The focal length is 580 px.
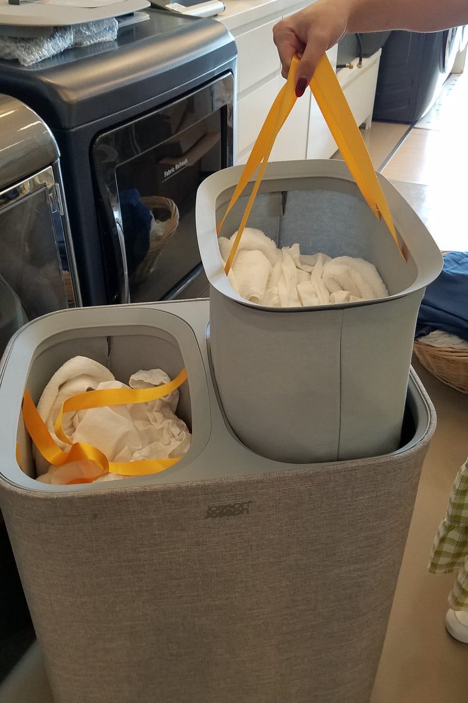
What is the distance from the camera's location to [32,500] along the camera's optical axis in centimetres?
57

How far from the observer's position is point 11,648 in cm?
92

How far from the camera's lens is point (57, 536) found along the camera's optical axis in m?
0.59

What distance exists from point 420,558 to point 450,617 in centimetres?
13

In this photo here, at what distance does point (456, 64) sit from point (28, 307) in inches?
188

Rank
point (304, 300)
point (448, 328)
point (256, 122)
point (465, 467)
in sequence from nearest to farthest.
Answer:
point (304, 300), point (465, 467), point (448, 328), point (256, 122)

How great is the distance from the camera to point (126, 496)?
58 centimetres

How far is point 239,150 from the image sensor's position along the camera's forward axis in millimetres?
1694

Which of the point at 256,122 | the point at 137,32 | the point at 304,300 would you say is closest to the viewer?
the point at 304,300

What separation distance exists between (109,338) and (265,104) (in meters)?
1.23

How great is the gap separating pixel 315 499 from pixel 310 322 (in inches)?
8.0

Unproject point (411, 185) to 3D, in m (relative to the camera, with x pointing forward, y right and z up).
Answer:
(2.63, 0.80, 0.75)

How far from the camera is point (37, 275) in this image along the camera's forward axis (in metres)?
0.89

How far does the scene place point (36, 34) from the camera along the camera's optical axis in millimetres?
864

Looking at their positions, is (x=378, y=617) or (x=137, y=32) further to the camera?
(x=137, y=32)

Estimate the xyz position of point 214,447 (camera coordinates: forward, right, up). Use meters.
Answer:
(0.63, -0.02, -0.10)

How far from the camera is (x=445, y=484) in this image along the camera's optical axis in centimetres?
128

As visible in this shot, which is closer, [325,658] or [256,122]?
[325,658]

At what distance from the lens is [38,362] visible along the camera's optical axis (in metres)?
0.79

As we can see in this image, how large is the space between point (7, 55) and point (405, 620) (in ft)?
3.70

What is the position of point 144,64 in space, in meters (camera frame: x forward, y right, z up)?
(0.95, -0.15, 0.47)

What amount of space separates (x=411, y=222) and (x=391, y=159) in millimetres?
2502

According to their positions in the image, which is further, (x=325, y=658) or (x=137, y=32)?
(x=137, y=32)
